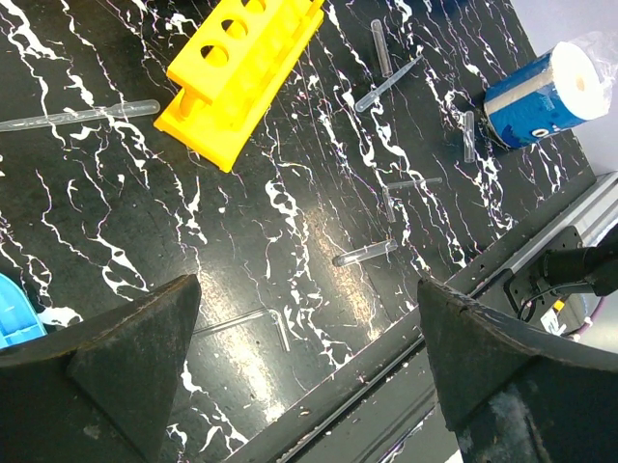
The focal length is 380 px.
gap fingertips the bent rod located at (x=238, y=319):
217 millimeters
